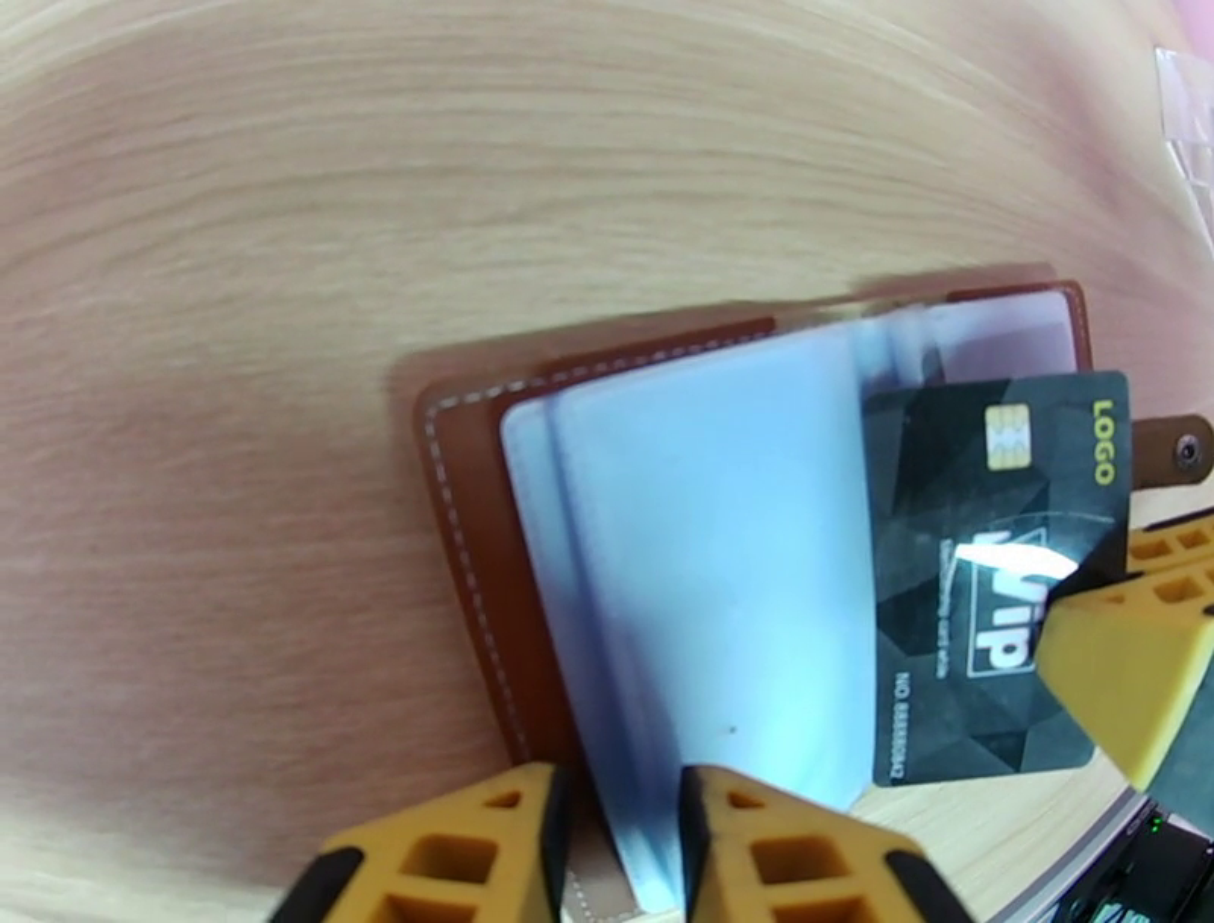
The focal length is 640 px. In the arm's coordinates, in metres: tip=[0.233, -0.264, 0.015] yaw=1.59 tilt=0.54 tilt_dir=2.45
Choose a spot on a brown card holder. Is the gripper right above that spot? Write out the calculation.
Brown card holder: pixel (495, 377)
Spot straight below the gripper: (625, 785)
Gap right in the image ≈ -0.017 m
Gap up in the image ≈ 0.062 m
Image right, in the arm's axes = (cos(yaw), sin(yaw)) = (cos(1.59), sin(1.59)) = (-0.019, 1.000)
Image up, in the arm's axes = (-sin(yaw), cos(yaw)) = (-1.000, -0.019)
Move = gap right × image right + gap up × image up = -0.017 × (-0.019, 1.000) + 0.062 × (-1.000, -0.019) = (-0.062, -0.018) m
Goal = tip + move = (0.233, -0.264) + (-0.062, -0.018) = (0.171, -0.282) m
Distance to move = √((-0.062)² + (-0.018)²) = 0.065 m
Lined up (within 0.02 m)? 0.065 ≥ 0.02, so no
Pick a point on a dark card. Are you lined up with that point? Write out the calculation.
Dark card: pixel (996, 478)
Spot straight below the gripper: (625, 785)
Gap right in the image ≈ 0.065 m
Gap up in the image ≈ 0.048 m
Image right, in the arm's axes = (cos(yaw), sin(yaw)) = (cos(1.59), sin(1.59)) = (-0.019, 1.000)
Image up, in the arm's axes = (-sin(yaw), cos(yaw)) = (-1.000, -0.019)
Move = gap right × image right + gap up × image up = 0.065 × (-0.019, 1.000) + 0.048 × (-1.000, -0.019) = (-0.049, 0.064) m
Goal = tip + move = (0.233, -0.264) + (-0.049, 0.064) = (0.184, -0.200) m
Distance to move = √((-0.049)² + 0.064²) = 0.081 m
Lined up (within 0.02 m)? 0.081 ≥ 0.02, so no
